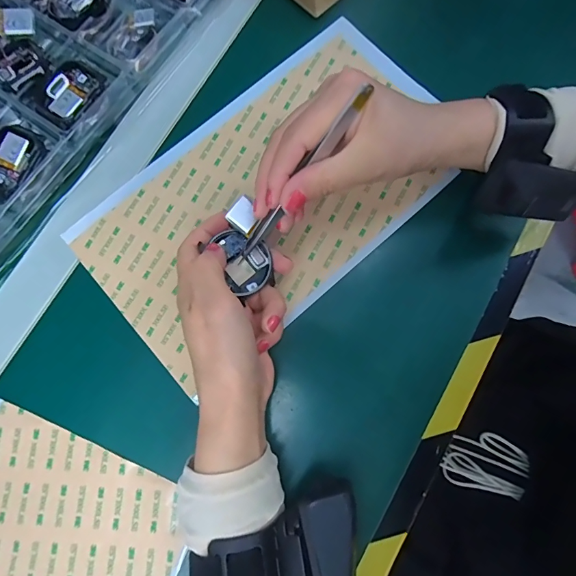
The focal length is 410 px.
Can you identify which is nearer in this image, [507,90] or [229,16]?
[507,90]

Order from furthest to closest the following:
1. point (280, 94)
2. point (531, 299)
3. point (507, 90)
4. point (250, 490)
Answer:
point (531, 299) > point (280, 94) > point (507, 90) > point (250, 490)

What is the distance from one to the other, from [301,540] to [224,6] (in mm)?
412

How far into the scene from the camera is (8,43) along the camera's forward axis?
1.100 ft

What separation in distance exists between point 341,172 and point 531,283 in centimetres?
103.4

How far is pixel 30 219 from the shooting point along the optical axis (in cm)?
32.9

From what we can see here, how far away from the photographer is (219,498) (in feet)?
0.706

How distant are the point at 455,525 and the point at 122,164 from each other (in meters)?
0.435

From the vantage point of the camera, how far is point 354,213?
0.318 meters

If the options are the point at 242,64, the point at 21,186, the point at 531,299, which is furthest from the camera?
the point at 531,299

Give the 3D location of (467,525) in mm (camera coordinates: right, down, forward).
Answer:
(155, 205, 354)

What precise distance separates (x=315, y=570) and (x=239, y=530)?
0.160 ft

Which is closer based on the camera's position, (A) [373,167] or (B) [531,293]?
(A) [373,167]

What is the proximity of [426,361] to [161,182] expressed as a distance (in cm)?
29.2

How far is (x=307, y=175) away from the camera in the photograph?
8.83 inches

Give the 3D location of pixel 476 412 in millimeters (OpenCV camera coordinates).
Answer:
(174, 115, 377)

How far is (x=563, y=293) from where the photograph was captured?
105.1 cm

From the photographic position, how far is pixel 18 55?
33.5 cm

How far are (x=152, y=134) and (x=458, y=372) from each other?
33.0 centimetres

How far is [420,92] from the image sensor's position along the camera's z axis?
34.2 cm

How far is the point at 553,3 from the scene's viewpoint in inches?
16.52

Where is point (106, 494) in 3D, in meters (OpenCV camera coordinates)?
(-0.124, 0.141, 0.280)
